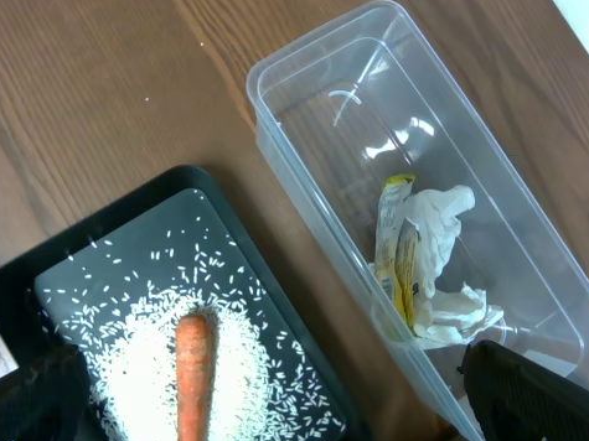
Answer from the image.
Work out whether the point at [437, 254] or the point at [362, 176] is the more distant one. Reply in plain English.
Between the point at [437, 254] and the point at [362, 176], the one lying at greater depth is the point at [362, 176].
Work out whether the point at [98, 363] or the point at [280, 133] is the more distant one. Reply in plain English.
Between the point at [98, 363] and the point at [280, 133], the one lying at greater depth is the point at [98, 363].
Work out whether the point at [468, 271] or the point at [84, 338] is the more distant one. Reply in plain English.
Between the point at [468, 271] and the point at [84, 338], the one lying at greater depth is the point at [468, 271].
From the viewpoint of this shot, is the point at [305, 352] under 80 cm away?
Yes.
